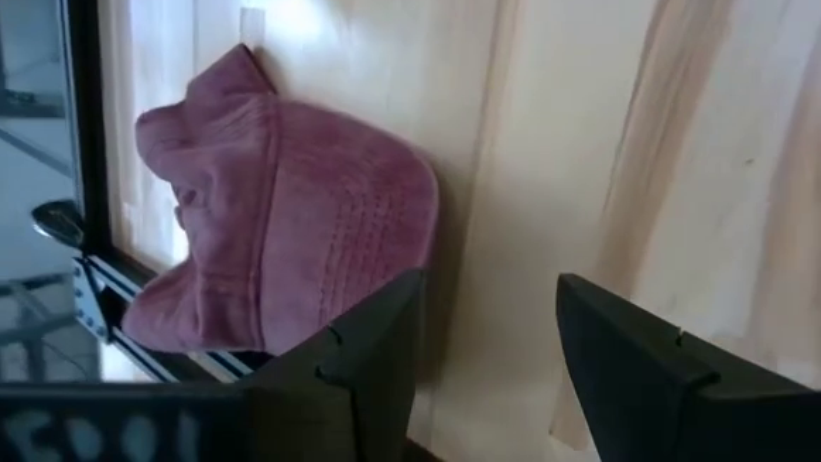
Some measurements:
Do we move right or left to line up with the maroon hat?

Looks like left.

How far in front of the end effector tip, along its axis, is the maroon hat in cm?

9.3 centimetres from the fingertips.

